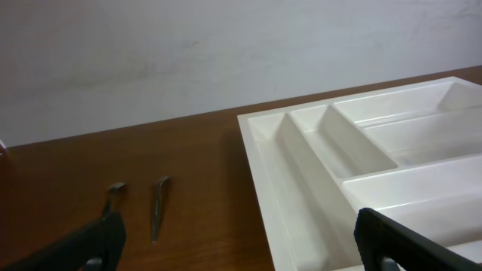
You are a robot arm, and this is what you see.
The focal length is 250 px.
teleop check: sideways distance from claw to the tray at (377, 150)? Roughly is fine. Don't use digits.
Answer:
One hundred seventy-eight millimetres to the right
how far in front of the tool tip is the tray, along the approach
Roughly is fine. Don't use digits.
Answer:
Two hundred seven millimetres
